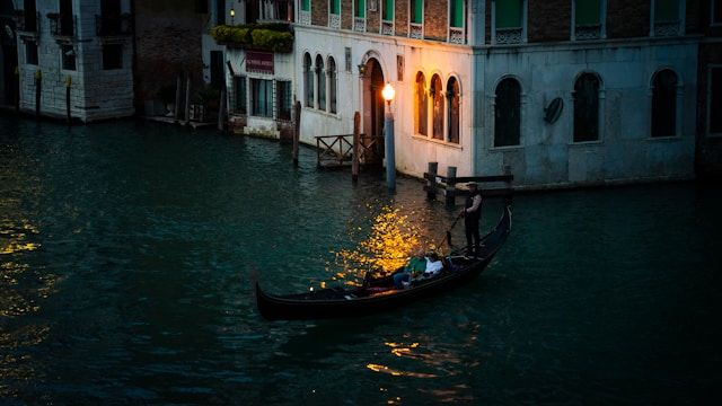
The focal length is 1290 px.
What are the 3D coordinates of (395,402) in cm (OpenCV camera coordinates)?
(53, 304, 1975)

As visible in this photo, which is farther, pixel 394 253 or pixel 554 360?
pixel 394 253

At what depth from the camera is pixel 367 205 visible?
33844 mm

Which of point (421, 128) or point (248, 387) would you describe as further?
point (421, 128)

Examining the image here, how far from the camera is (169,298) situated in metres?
25.6

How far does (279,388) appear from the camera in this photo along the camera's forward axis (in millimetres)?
20453

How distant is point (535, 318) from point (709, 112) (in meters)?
14.6

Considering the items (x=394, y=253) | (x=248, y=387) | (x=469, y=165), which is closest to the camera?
(x=248, y=387)

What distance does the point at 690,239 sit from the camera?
97.0 feet

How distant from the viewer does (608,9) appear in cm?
3428

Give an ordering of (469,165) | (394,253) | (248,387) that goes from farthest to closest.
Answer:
(469,165) → (394,253) → (248,387)

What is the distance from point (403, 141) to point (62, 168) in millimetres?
10833

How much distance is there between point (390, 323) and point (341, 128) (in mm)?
18698

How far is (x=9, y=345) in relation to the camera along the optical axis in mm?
22609

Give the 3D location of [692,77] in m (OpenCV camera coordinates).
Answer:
(9.13, -3.47, 35.69)

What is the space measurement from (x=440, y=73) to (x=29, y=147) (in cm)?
1689

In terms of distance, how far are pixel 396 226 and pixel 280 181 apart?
282 inches

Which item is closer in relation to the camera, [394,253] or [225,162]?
[394,253]

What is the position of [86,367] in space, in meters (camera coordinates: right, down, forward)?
(-4.55, 2.72, 21.44)

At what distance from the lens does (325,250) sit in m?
29.1

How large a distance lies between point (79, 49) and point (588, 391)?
36166mm

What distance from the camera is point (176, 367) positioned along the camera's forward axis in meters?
21.4

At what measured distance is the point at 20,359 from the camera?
71.7ft
